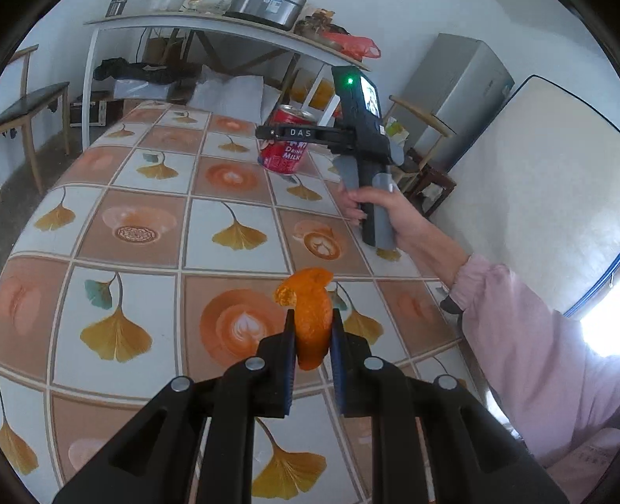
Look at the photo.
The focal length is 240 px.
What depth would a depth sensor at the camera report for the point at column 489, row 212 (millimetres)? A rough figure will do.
1328 millimeters.

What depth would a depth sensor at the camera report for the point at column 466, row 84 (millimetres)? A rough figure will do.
1215 millimeters.

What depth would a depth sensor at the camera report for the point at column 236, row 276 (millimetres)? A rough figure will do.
187 millimeters.

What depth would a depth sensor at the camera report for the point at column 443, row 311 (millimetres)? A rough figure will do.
276 millimeters.

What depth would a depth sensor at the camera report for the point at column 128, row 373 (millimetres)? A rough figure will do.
101 millimeters.

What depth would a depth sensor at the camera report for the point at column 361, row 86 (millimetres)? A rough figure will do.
197 millimeters.

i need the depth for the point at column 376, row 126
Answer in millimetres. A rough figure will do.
215 millimeters.

